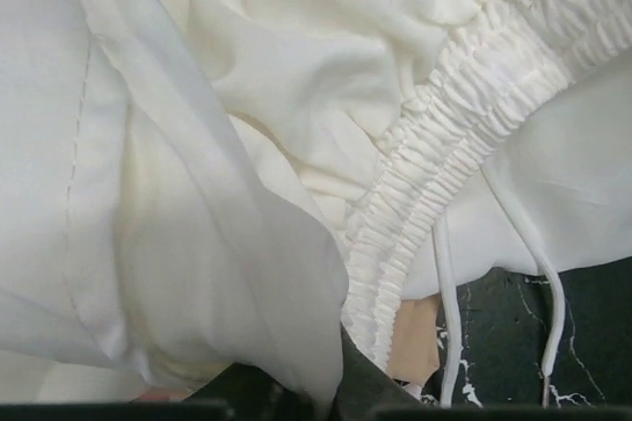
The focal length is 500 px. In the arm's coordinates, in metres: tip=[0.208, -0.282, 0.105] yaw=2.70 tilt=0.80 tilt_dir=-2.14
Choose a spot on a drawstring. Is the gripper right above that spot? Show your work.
Drawstring: pixel (441, 231)
Where the gripper would land: (289, 277)
Error right in the image: about 0.056 m
Error up in the image: about 0.023 m
Image right, in the arm's axes = (cos(yaw), sin(yaw)) = (cos(2.70), sin(2.70)) = (-0.904, 0.427)
Image up, in the arm's axes = (-sin(yaw), cos(yaw)) = (-0.427, -0.904)
Move = error right * image right + error up * image up = 0.056 * (-0.904, 0.427) + 0.023 * (-0.427, -0.904) = (-0.060, 0.003) m
Target = tip + move = (0.208, -0.282) + (-0.060, 0.003) = (0.148, -0.279) m
Length of the move = sqrt((-0.060)^2 + 0.003^2) = 0.060 m
Lined up (within 0.02 m)? 0.060 >= 0.02, so no
